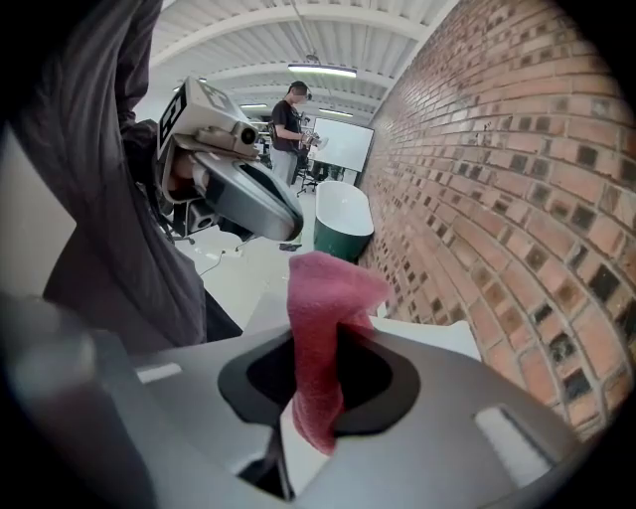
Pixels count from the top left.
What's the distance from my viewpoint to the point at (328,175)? 3.28 metres.
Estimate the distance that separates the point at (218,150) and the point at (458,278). 0.59 metres.
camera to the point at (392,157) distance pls 1.24 metres.
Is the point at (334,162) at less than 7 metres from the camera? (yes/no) Yes.
